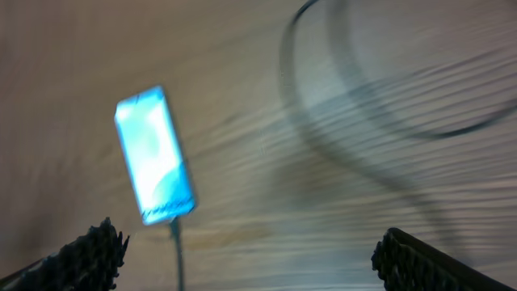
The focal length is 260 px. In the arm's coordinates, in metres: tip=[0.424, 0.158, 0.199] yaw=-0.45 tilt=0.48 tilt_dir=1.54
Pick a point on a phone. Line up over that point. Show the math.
Phone: at (155, 162)
Going straight down, the gripper lands at: (295, 176)
Offset right in the picture ≈ -0.170 m
Offset up in the picture ≈ 0.012 m
Picture right, in the arm's axes = (cos(yaw), sin(yaw)) = (cos(-0.45), sin(-0.45)) = (0.900, -0.435)
Picture up, in the arm's axes = (-sin(yaw), cos(yaw)) = (0.435, 0.900)
Move = offset right · picture right + offset up · picture up = -0.170 · (0.900, -0.435) + 0.012 · (0.435, 0.900) = (-0.148, 0.085) m
Goal = tip + move = (0.424, 0.158) + (-0.148, 0.085) = (0.276, 0.243) m
Distance to move = √((-0.148)² + 0.085²) = 0.171 m
Lined up to begin with (within 0.02 m)? 0.171 ≥ 0.02, so no
